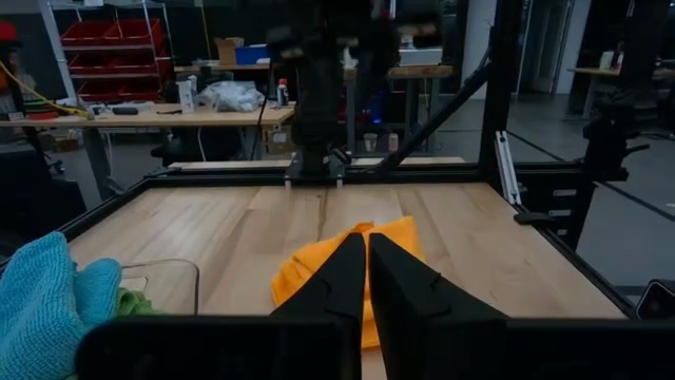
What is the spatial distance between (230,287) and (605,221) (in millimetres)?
2424

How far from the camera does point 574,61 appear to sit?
4.618 meters

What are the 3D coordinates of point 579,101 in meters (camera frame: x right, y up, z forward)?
(3.077, 1.174, 4.343)

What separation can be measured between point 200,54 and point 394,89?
2502 mm

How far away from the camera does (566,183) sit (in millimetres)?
673

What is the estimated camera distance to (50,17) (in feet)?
11.916

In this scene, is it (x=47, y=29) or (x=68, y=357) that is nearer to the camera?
(x=68, y=357)

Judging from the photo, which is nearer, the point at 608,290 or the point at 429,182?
the point at 608,290

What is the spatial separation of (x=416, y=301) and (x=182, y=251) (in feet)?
1.599

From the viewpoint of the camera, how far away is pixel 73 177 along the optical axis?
283.5cm

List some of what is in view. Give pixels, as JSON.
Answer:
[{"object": "orange towel", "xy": [306, 268]}]

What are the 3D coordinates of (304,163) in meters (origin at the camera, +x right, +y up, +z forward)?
(-0.075, 0.063, 0.720)

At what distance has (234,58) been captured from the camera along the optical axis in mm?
3806

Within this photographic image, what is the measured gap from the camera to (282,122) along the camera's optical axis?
1.879m

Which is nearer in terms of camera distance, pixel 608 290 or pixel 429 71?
pixel 608 290

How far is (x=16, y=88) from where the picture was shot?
81.63 inches

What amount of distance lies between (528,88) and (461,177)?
5376mm

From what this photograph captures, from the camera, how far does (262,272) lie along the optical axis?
434 mm
